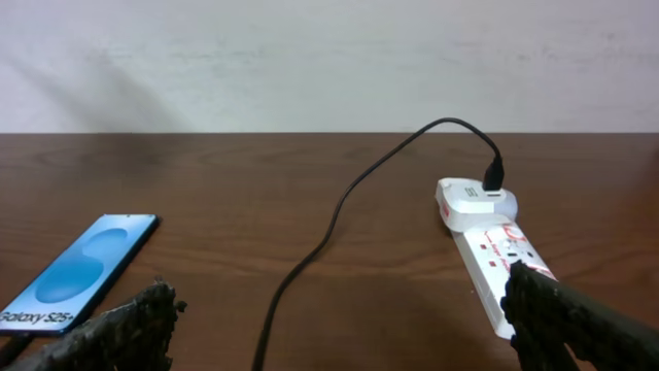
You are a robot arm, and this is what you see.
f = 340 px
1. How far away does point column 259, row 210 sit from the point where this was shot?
41 centimetres
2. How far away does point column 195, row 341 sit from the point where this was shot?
26 centimetres
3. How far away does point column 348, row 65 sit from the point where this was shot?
55 centimetres
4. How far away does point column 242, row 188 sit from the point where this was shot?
46 centimetres
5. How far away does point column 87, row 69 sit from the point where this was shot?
59 centimetres
